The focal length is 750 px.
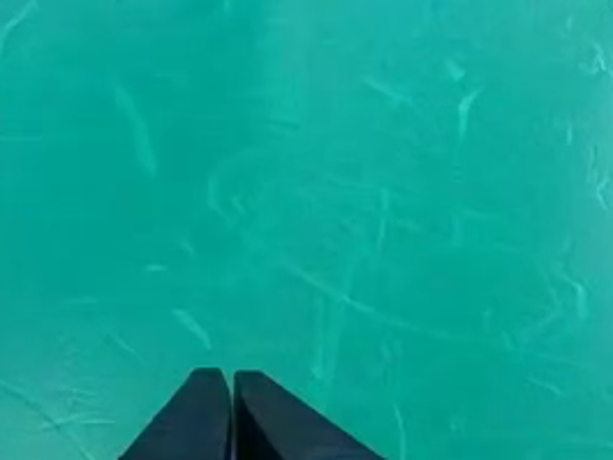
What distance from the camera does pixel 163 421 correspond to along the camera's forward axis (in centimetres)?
8.4

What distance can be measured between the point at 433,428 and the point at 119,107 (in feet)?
0.394

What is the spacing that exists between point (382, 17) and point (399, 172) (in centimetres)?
6.9

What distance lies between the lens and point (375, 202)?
0.662ft

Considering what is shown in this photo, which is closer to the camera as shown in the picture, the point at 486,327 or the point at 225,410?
the point at 225,410

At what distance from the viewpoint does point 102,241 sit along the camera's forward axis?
0.179 meters

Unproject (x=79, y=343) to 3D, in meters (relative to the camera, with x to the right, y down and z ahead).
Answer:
(-0.050, 0.025, 0.160)

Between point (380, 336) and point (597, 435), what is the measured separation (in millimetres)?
48

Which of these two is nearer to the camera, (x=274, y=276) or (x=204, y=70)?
(x=274, y=276)

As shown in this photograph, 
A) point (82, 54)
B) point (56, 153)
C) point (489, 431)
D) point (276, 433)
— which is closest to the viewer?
point (276, 433)

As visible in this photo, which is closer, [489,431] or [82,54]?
[489,431]

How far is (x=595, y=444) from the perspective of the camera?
0.548 ft

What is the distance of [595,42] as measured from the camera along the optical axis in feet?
0.858

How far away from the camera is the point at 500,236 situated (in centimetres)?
20.1

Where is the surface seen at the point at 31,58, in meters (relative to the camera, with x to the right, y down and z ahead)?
(-0.083, -0.052, 0.219)

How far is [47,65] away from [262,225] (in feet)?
0.282

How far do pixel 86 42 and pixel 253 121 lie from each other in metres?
0.060

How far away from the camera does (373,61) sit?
240 millimetres

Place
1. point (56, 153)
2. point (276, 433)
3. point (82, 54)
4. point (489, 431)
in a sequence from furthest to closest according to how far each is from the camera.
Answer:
point (82, 54)
point (56, 153)
point (489, 431)
point (276, 433)

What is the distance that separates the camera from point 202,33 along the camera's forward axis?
23.7cm

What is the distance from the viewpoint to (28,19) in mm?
230

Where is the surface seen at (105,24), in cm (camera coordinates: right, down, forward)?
(-6.4, -6.6, 23.4)

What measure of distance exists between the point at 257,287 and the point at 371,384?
0.112ft
